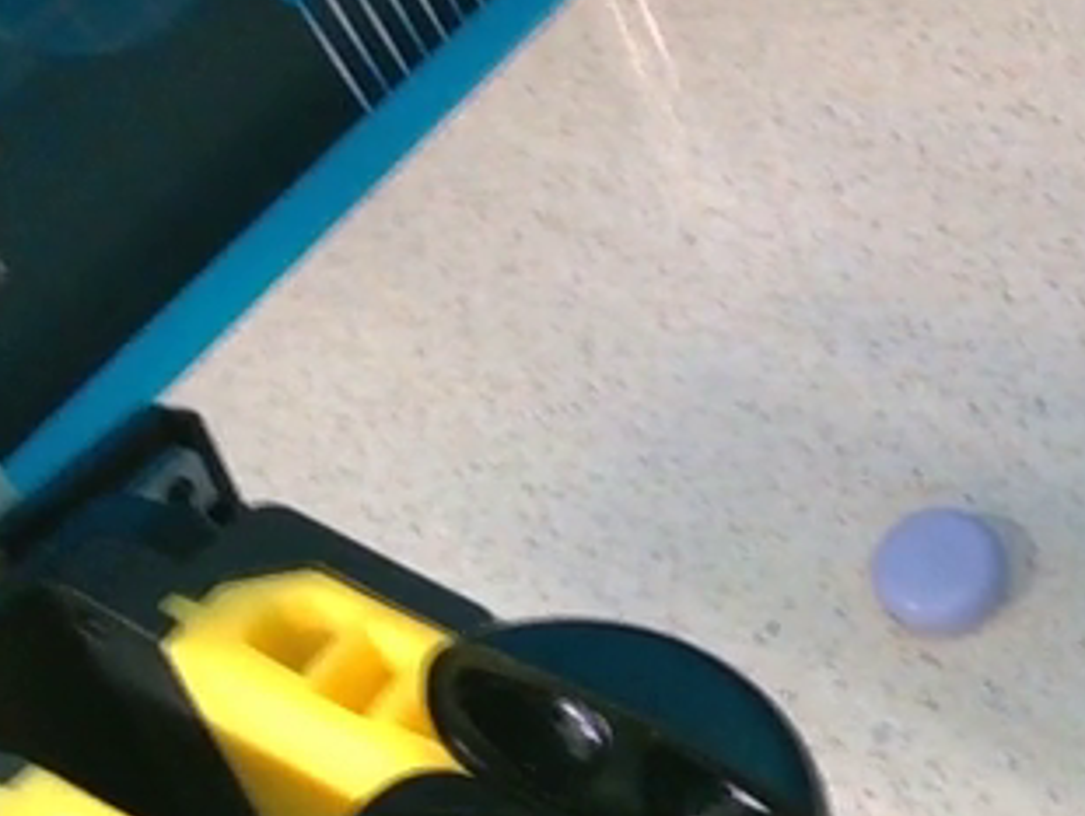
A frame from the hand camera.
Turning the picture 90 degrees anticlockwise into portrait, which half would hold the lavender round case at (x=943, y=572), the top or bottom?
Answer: Top.
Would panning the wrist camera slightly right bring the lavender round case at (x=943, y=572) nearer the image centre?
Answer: Yes.
